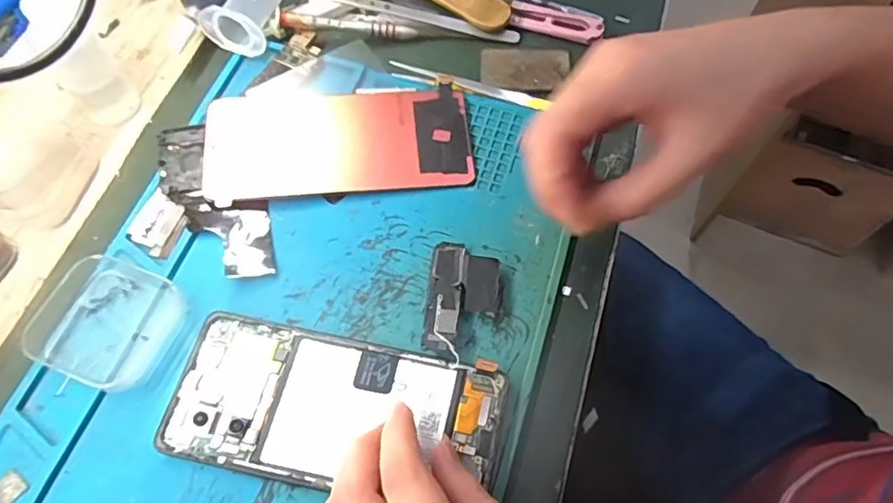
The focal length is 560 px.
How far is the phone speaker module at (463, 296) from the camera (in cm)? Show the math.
Endpoints: (455, 244), (455, 356)
Physical size ≈ 6.1 cm
Apparent size = 356 - 244 = 112 px
Distance = focal length * physical size / apparent size = 560 * 6.1 / 112 = 30.5 cm
